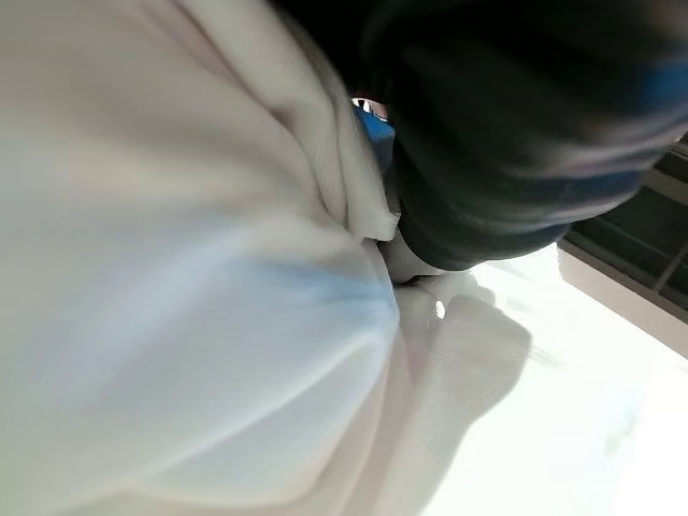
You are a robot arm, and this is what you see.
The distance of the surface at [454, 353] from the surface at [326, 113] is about 6.5 centimeters.
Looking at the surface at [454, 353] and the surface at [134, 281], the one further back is the surface at [454, 353].
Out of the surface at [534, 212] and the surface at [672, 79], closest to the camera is the surface at [672, 79].
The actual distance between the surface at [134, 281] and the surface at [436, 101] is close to 5.7 centimeters.
